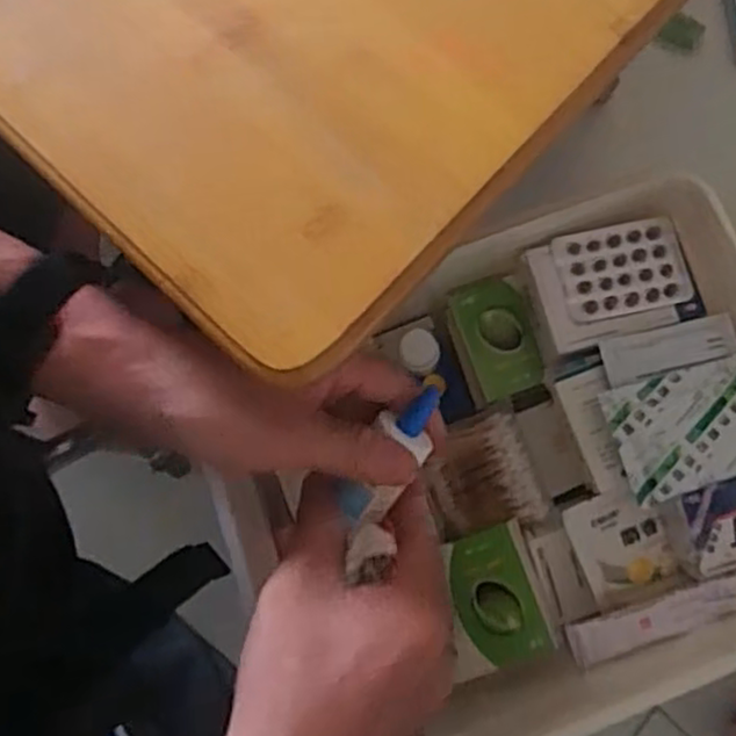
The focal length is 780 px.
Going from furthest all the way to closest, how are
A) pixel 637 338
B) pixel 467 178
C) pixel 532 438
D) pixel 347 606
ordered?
pixel 532 438 → pixel 637 338 → pixel 347 606 → pixel 467 178

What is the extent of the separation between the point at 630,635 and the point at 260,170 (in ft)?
1.141

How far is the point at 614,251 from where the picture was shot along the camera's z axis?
0.489 meters

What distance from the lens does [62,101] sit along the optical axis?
32.0 centimetres

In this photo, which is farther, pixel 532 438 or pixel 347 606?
pixel 532 438

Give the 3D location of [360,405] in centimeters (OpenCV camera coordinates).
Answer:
(-0.3, 1.6, 40.2)

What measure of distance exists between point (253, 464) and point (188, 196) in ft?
0.401

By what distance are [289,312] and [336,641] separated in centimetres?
13.4

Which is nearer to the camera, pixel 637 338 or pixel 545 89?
pixel 545 89

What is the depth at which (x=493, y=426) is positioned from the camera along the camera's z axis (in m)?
0.527

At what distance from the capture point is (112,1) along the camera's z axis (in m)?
0.326

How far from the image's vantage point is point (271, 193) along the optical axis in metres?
0.309

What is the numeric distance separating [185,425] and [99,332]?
0.173ft

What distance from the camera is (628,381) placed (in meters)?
0.467

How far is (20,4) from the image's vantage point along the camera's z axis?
0.331 m

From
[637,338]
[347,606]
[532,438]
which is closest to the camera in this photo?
[347,606]

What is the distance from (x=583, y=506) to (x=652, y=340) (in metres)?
0.110

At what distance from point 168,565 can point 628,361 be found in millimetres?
331

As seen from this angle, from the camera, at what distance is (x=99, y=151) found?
316mm

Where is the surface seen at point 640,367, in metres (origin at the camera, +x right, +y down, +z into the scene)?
(0.166, -0.003, 0.468)

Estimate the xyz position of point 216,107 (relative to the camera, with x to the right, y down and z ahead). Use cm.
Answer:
(-6.3, -11.0, 31.8)

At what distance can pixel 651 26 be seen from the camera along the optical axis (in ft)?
1.019
